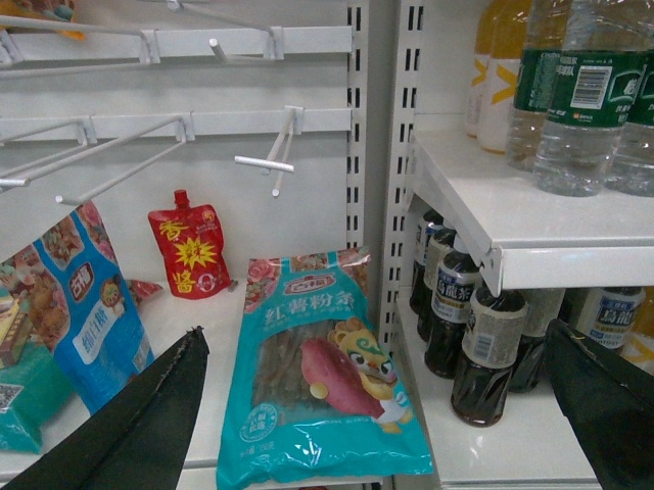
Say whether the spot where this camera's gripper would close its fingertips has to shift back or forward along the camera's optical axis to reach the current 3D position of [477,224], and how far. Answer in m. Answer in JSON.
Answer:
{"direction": "forward", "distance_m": 0.224}

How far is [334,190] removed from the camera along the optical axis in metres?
0.644

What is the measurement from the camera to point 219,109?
1.839 feet

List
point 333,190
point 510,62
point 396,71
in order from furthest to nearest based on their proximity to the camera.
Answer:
point 333,190, point 396,71, point 510,62

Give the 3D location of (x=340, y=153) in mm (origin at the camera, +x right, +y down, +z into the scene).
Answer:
(8, -150, 615)

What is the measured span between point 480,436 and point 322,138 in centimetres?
44.7

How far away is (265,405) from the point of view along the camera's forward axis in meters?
0.429

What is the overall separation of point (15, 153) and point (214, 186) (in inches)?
10.64

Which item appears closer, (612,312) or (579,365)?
(579,365)

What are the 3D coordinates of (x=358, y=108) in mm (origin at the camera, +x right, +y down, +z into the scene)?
(33, -209, 591)

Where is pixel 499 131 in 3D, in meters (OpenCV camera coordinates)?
(0.187, -0.140, 0.468)

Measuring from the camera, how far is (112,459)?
0.063 meters

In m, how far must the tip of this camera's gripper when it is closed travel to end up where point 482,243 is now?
0.236

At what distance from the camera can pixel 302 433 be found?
0.391 metres

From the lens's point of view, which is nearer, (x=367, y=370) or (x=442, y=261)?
(x=367, y=370)

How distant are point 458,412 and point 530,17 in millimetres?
440

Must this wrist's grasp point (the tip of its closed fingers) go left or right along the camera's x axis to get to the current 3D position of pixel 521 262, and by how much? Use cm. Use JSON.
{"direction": "right", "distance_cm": 12.3}

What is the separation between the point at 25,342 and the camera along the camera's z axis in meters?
0.479

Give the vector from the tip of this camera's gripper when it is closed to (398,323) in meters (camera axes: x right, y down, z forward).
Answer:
(0.100, 0.099, 0.615)

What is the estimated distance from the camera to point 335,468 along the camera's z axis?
1.240ft

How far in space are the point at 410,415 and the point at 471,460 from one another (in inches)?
4.49

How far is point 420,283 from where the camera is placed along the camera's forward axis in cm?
65.7

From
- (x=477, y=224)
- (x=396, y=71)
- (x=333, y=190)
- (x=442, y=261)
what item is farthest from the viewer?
(x=333, y=190)

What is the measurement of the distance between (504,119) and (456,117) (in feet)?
0.448

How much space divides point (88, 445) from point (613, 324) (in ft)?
1.749

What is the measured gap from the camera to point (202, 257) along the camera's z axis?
0.628 meters

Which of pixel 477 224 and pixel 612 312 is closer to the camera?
pixel 477 224
